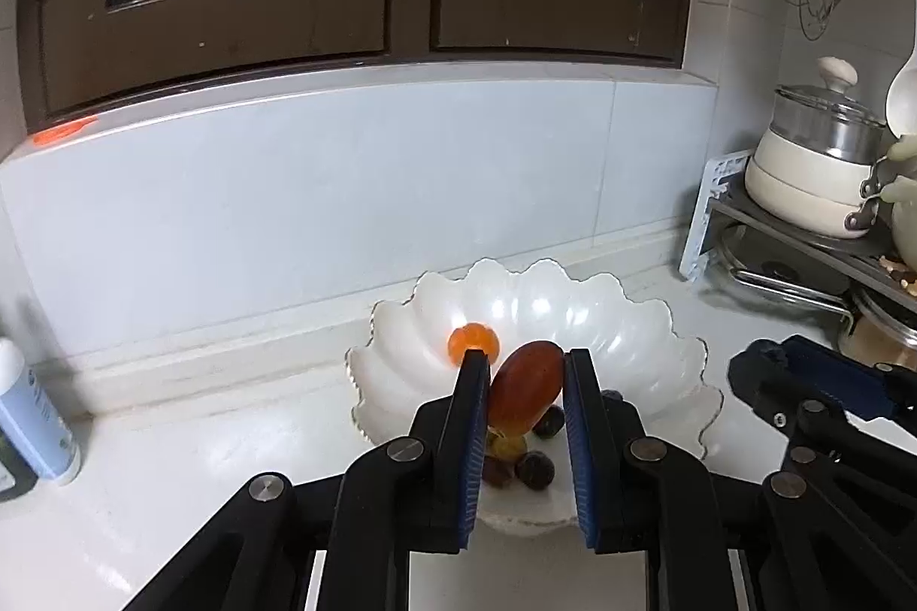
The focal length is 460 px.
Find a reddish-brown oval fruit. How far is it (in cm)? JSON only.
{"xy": [528, 379], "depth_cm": 11.8}
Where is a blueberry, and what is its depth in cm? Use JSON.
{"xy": [537, 471], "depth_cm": 29.8}
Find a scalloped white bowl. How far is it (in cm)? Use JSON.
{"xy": [633, 343], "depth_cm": 41.6}
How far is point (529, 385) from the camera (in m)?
0.117
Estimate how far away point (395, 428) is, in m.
0.316
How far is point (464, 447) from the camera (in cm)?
8.3
